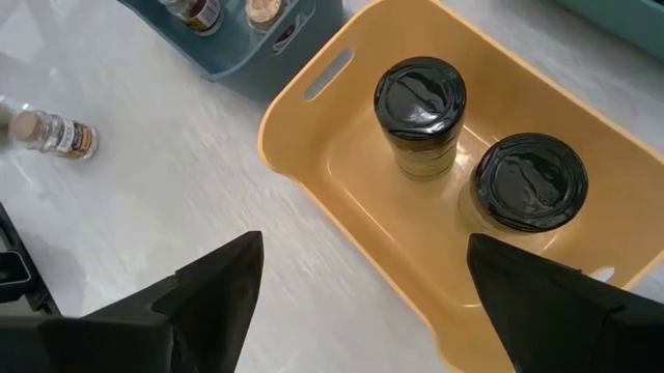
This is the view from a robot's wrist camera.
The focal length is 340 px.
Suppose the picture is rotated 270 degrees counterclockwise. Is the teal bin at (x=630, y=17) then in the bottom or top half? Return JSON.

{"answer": "bottom"}

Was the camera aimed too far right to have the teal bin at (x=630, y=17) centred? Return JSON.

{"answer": "no"}

